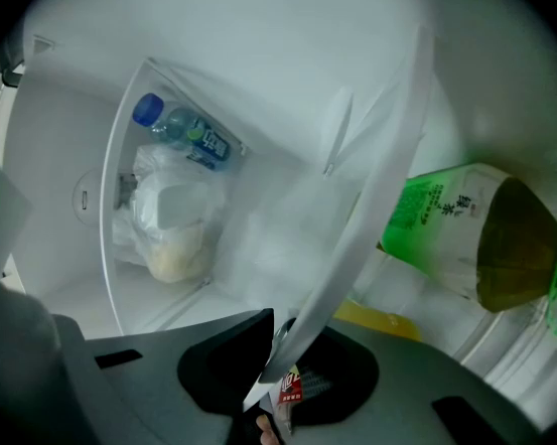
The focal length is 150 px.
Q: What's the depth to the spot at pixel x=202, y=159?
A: 9.5 in.
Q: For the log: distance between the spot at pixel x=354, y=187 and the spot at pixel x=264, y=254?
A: 10.0 in.
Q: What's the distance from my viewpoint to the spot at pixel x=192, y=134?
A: 7.5 in.
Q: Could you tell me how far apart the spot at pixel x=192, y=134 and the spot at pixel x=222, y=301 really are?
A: 15.3 in.
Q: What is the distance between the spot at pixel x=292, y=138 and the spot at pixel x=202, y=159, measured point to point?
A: 6.0 in.
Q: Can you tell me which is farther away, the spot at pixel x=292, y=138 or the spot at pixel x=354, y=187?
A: The spot at pixel x=354, y=187.
